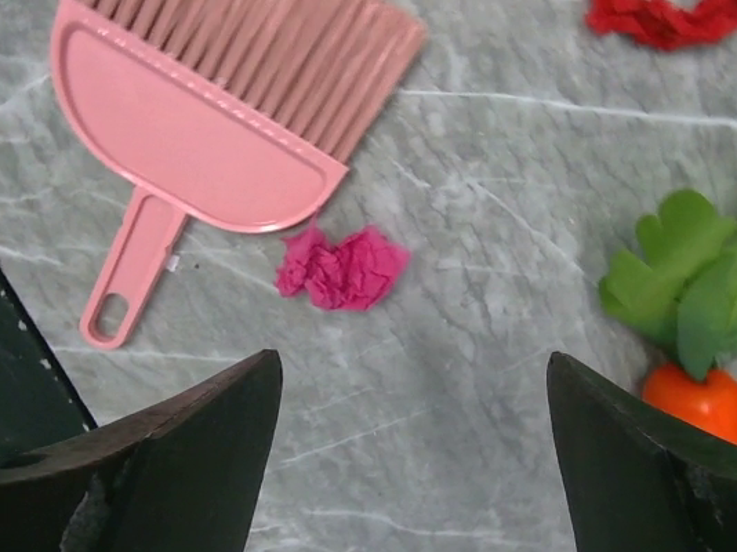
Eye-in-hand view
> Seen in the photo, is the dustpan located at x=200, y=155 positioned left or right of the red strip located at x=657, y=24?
Left.
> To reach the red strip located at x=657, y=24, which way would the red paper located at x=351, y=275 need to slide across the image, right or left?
Right.
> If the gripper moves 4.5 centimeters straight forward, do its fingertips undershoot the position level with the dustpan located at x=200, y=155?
Yep.
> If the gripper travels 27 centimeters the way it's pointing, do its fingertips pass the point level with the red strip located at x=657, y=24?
Yep.
